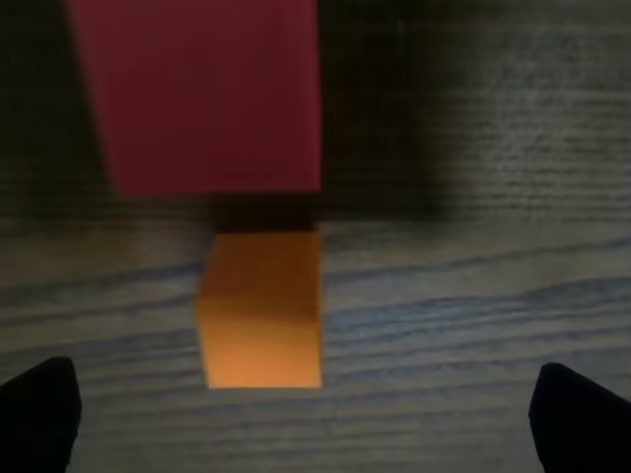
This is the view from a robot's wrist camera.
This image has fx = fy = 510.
1. Please work out how wide the orange cube at pixel (260, 312) is.
2.5 centimeters
2. How much distance separates the camera from the orange cube at pixel (260, 312)?
10.3 centimeters
